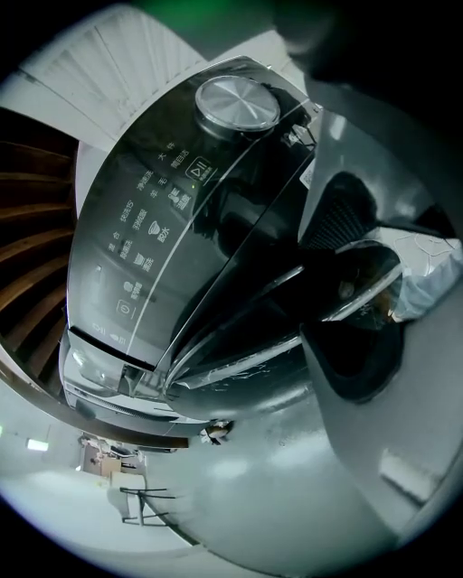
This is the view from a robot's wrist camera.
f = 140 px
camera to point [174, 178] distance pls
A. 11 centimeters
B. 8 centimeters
B
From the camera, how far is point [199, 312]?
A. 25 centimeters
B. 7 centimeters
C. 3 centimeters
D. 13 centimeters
D
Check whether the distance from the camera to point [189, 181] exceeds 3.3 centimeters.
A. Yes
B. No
A
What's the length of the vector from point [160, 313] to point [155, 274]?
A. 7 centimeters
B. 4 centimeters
B
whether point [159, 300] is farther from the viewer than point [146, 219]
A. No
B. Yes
B
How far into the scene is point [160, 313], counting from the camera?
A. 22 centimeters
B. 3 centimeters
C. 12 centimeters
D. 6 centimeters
C
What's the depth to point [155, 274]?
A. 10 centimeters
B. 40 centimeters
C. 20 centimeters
A
